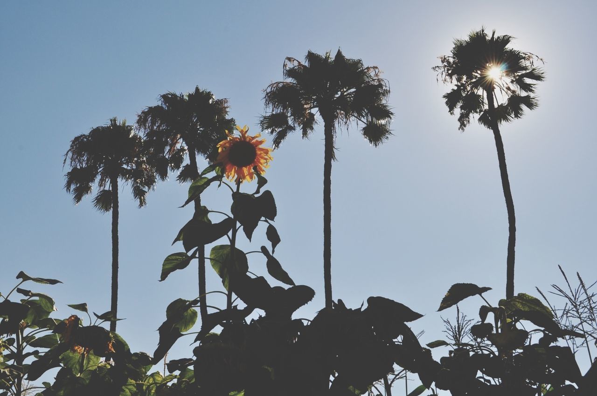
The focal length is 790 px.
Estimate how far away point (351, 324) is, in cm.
265.7
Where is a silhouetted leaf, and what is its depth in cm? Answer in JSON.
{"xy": [174, 325], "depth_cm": 331.7}
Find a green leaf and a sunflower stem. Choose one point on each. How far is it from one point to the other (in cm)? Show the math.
Green leaf: pixel (531, 311), depth ≈ 282.3 cm
Sunflower stem: pixel (232, 257), depth ≈ 332.4 cm
Gap across the image ≈ 111.9 cm
Depth gap = 332.4 - 282.3 = 50.1 cm
Distance = √(gap across the image² + depth gap²) = √(111.9² + 50.1²) = 122.6 cm
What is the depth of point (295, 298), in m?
2.905
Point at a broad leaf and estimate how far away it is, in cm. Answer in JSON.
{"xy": [460, 294], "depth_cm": 292.7}
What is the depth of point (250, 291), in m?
2.904
